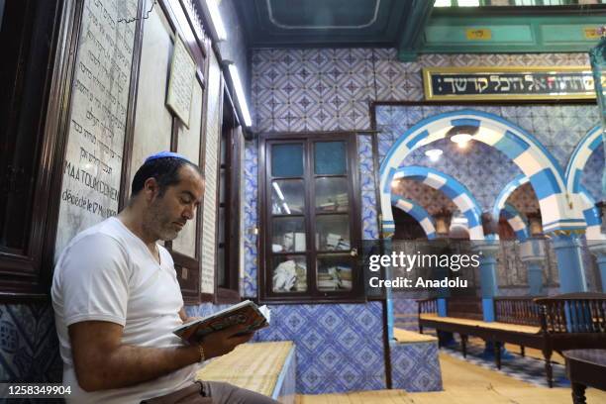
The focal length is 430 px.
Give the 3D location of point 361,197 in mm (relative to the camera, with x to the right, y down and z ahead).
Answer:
(742, -56, 5438)

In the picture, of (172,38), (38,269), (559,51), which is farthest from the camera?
(559,51)

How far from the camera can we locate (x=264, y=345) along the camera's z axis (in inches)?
183

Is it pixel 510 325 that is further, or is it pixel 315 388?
pixel 510 325

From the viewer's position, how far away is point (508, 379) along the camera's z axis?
5613 millimetres

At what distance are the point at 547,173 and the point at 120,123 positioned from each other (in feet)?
19.2

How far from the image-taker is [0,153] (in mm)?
1270

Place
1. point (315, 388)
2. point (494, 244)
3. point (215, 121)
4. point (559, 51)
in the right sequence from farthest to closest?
point (494, 244) > point (559, 51) > point (315, 388) > point (215, 121)

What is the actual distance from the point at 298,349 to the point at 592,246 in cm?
609

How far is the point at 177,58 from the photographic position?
266 cm

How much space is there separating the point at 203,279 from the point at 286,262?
2052 millimetres

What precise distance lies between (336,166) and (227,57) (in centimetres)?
194

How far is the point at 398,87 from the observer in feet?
19.1

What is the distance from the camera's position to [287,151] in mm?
5609

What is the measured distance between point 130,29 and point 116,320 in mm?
1502

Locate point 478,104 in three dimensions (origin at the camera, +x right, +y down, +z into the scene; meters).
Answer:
(2.40, -1.33, 5.88)

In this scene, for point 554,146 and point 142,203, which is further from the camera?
point 554,146

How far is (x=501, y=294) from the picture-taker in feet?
37.7

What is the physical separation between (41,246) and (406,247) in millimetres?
12949

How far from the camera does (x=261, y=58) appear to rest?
5.90 metres

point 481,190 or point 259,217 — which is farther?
point 481,190

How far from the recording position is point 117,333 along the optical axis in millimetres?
1150

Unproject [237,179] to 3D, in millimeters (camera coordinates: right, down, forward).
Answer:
(-753, -255, 4934)
